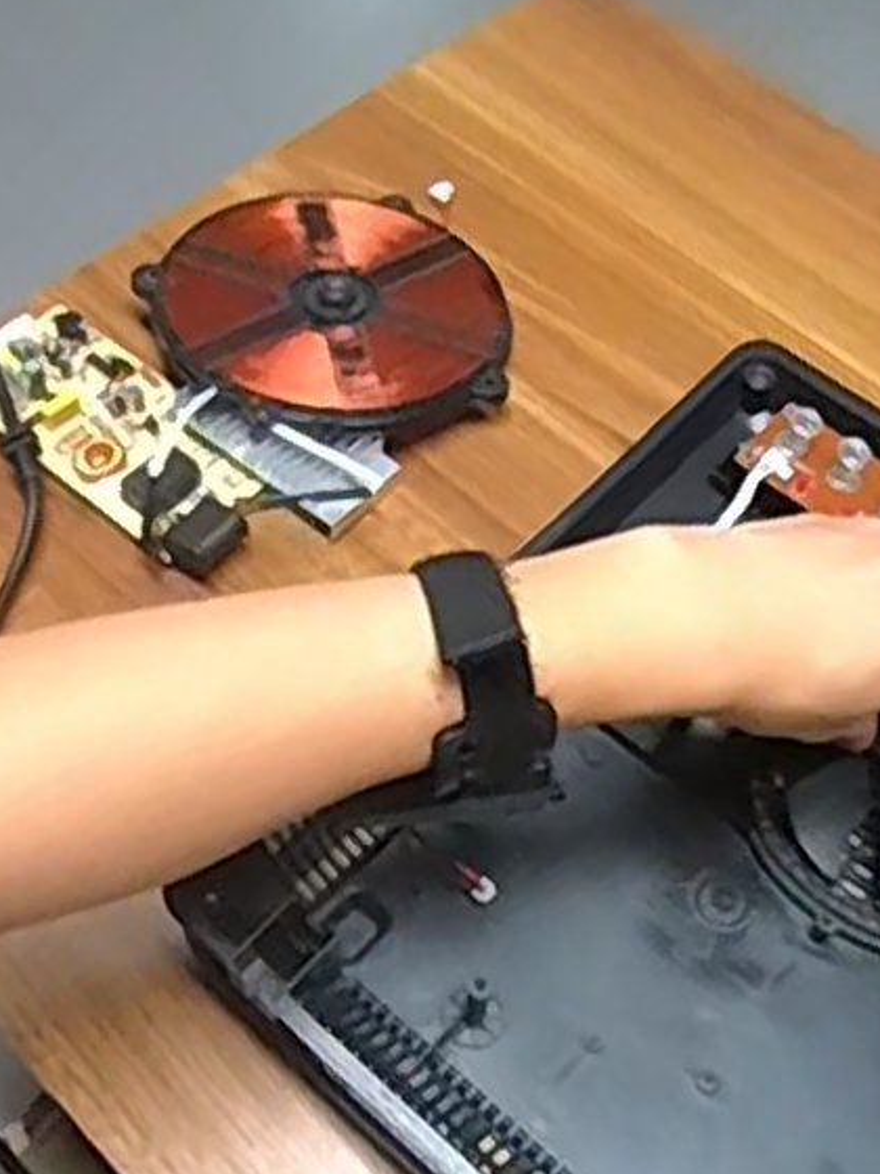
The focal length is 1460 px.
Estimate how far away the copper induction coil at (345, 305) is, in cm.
65.9
